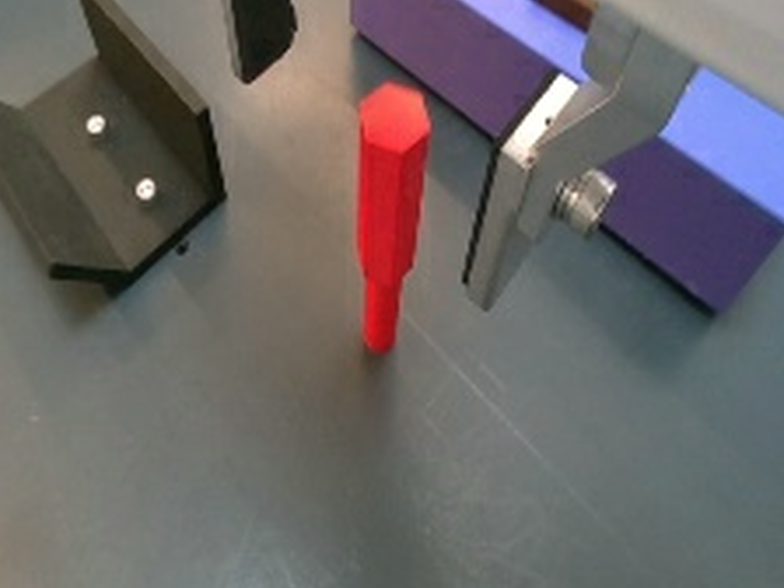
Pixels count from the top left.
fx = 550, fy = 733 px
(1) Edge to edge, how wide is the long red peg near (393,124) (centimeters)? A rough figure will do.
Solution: about 2 centimeters
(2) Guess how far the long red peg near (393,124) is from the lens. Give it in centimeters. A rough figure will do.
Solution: about 16 centimeters
